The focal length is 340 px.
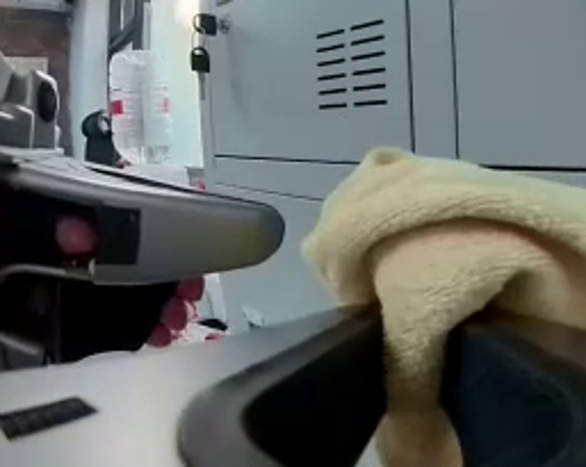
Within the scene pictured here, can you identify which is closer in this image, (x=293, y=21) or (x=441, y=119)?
(x=441, y=119)

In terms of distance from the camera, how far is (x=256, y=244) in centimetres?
16.4

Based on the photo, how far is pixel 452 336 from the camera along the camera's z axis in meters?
0.09

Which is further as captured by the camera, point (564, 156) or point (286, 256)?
point (286, 256)

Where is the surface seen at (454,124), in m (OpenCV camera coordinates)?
(0.089, -0.059, 0.171)

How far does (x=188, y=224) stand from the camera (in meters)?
0.15

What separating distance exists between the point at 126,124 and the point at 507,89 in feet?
4.71

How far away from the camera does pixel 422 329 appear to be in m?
0.09

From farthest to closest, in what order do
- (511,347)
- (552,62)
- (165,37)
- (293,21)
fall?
(165,37), (293,21), (552,62), (511,347)

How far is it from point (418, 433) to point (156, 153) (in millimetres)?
1490

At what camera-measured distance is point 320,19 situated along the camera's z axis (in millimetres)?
226

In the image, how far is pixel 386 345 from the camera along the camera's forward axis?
100 millimetres

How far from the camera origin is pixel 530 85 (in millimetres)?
131

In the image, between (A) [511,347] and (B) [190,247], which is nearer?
(A) [511,347]

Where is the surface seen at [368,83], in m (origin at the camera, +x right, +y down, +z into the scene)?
(0.045, -0.097, 0.209)

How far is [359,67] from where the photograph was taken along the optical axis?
0.21 m

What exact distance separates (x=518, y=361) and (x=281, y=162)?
0.26m

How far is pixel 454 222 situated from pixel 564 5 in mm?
131

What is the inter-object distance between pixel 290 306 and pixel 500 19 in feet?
1.01

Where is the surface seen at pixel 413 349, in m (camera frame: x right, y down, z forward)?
(0.031, 0.033, 0.094)

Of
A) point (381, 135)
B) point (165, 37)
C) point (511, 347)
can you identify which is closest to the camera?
point (511, 347)

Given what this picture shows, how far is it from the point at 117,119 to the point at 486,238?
59.11 inches

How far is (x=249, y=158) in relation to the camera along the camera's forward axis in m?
0.34
